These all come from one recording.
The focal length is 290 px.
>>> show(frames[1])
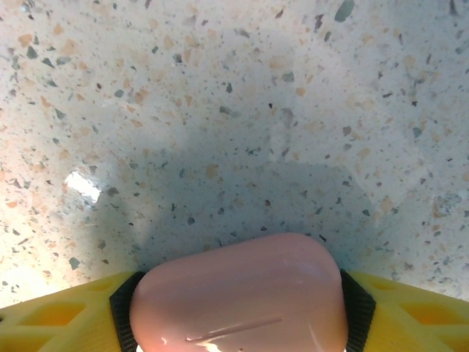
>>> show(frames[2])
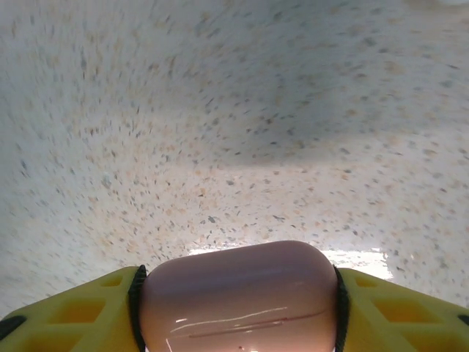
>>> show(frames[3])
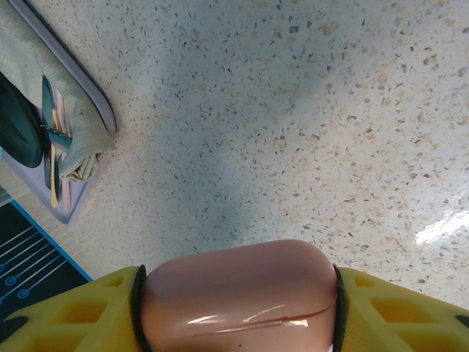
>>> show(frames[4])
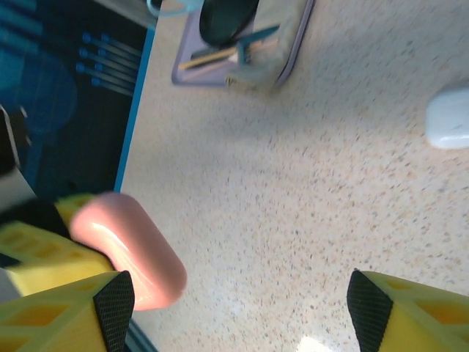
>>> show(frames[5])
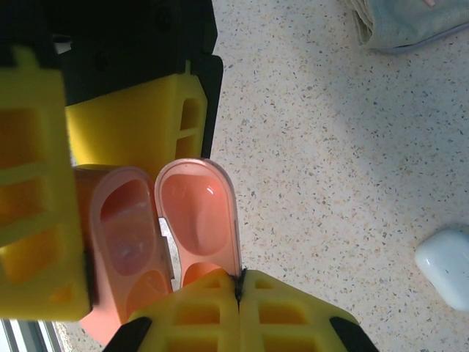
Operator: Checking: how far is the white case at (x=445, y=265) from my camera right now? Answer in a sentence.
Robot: I'd estimate 22 centimetres.
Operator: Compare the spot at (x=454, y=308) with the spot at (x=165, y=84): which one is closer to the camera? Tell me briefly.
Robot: Going with the spot at (x=165, y=84).
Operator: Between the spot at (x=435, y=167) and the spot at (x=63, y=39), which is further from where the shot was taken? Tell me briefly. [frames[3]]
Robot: Farther: the spot at (x=63, y=39)
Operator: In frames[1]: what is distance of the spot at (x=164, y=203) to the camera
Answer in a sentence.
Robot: I'd say 8 centimetres.
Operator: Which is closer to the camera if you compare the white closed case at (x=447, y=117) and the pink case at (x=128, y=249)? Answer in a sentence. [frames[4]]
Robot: It's the pink case.
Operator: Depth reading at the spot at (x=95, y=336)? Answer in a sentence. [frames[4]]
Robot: I'd estimate 7 centimetres.
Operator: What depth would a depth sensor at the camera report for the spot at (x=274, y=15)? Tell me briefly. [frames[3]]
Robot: About 14 centimetres.
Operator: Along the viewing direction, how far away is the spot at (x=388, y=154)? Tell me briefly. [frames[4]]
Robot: Somewhere near 25 centimetres.
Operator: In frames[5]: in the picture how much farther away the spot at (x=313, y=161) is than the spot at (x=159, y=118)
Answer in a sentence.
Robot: The spot at (x=313, y=161) sits 19 centimetres further back.
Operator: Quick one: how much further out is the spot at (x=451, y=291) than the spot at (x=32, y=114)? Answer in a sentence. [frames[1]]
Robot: It's 2 centimetres farther away.
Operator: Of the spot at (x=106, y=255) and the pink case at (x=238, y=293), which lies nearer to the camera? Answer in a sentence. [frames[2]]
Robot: The pink case at (x=238, y=293) is closest.
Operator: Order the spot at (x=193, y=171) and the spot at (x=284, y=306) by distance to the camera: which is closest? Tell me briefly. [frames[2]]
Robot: Should be the spot at (x=284, y=306).
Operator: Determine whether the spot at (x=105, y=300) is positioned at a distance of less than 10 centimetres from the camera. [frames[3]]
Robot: Yes
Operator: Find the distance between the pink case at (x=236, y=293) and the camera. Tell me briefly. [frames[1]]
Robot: 7 centimetres, roughly.
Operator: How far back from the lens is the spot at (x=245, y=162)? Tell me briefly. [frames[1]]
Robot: Roughly 8 centimetres.
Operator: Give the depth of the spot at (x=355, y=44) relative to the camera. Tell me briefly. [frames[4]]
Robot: 29 centimetres, roughly.
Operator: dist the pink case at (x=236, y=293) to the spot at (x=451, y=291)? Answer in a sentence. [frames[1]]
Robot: My estimate is 8 centimetres.
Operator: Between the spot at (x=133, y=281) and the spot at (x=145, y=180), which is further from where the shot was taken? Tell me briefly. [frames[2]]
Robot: Probably the spot at (x=145, y=180).
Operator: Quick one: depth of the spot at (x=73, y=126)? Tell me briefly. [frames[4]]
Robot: Close to 69 centimetres.
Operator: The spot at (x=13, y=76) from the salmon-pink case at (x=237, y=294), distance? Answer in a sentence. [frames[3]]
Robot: I'd say 32 centimetres.
